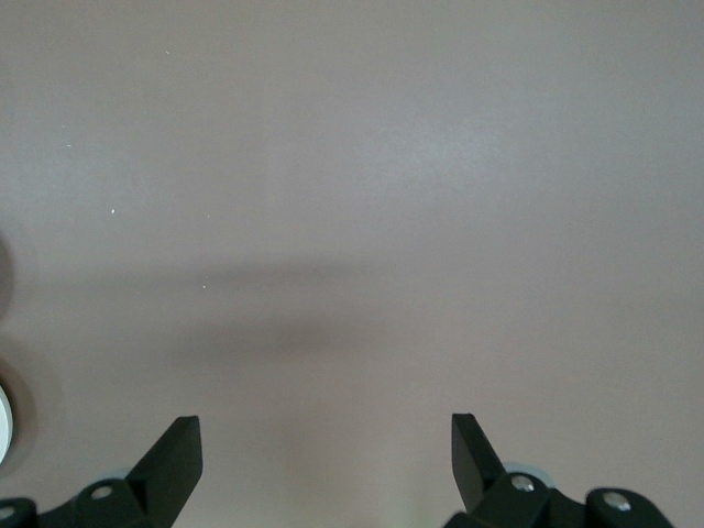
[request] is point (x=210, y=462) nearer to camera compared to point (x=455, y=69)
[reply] Nope.
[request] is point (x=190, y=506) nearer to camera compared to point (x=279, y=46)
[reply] Nope.
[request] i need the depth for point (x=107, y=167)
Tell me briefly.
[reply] Estimated at 569 mm.
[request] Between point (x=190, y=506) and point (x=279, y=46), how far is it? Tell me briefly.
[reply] Best guess: 674 mm.
